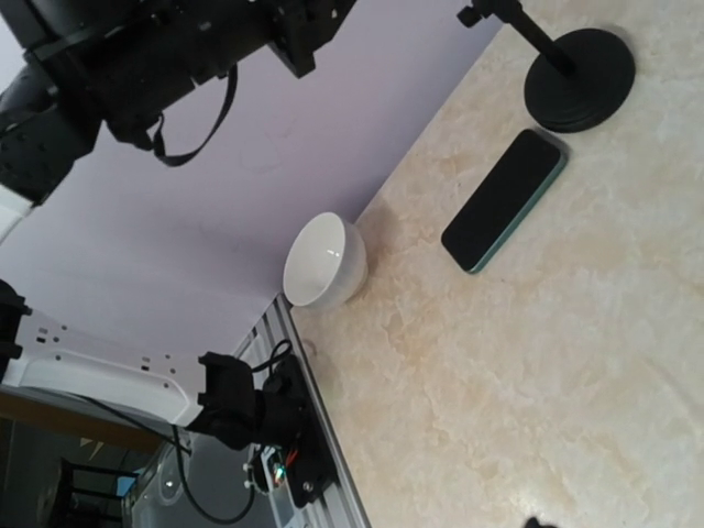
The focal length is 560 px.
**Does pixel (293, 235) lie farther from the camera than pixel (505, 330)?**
Yep.

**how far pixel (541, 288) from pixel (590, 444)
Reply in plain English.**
Looks like 142 mm.

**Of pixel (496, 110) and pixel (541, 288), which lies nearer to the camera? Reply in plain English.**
The closer one is pixel (541, 288).

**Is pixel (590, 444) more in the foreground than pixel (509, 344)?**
Yep.

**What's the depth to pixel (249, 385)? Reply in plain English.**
The camera is 603 mm from pixel (249, 385).

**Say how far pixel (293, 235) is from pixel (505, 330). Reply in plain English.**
About 382 mm.

